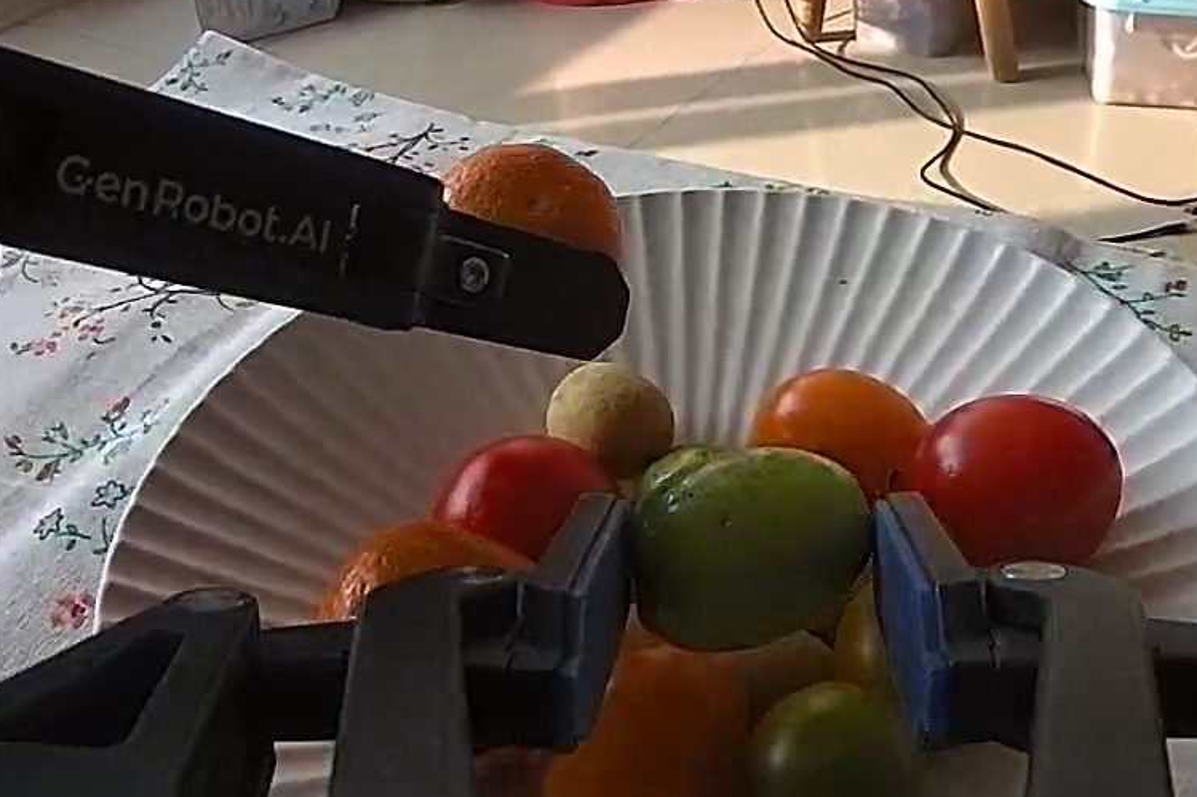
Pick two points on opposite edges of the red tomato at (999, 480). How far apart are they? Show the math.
Real size ≈ 3.7 cm
Opposite edges: (900, 484), (1120, 477)
Size in the image = sqrt((1120 - 900)^2 + (484 - 477)^2) = 220 px
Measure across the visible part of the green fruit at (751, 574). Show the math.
Real size ≈ 2.3 cm
Opposite edges: (751, 451), (751, 646)
Size in the image = 646 - 451 = 195 px
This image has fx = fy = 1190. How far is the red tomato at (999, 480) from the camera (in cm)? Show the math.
Depth = focal length * real size / size in the image = 1190 * 3.7 / 220 = 20.0 cm
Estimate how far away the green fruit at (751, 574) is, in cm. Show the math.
Depth = focal length * real size / size in the image = 1190 * 2.3 / 195 = 14.0 cm
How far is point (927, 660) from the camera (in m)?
0.097
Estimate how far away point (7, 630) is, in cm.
22.0
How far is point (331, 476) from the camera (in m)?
0.226
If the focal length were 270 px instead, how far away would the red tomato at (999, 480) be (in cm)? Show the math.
Depth = focal length * real size / size in the image = 270 * 3.7 / 220 = 4.5 cm
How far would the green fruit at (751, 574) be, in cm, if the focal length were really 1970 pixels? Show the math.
Depth = focal length * real size / size in the image = 1970 * 2.3 / 195 = 23.2 cm
